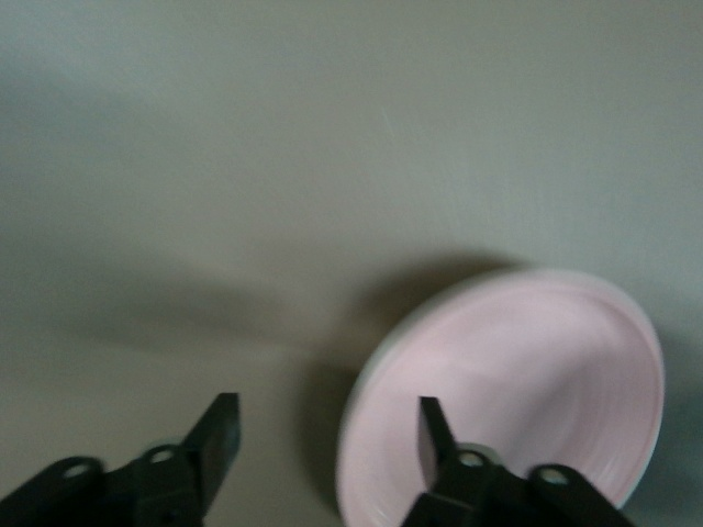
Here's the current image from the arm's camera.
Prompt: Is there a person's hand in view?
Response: No, no hand visible.

Prompt: For this image, determine the depth of the pink plate at pixel x=515, y=394. I need it in meters. No need to be exact.
Response: 0.24 m

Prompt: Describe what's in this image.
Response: A blurry close-up of a round, pale pink dish on a plain greyish surface, with two black gripper fingers at the bottom edge.

Prompt: ok so point x=642, y=221 and point x=170, y=139, which one is further away from the camera in this shot
Response: point x=642, y=221

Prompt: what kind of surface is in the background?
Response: Plain, smooth greyish surface

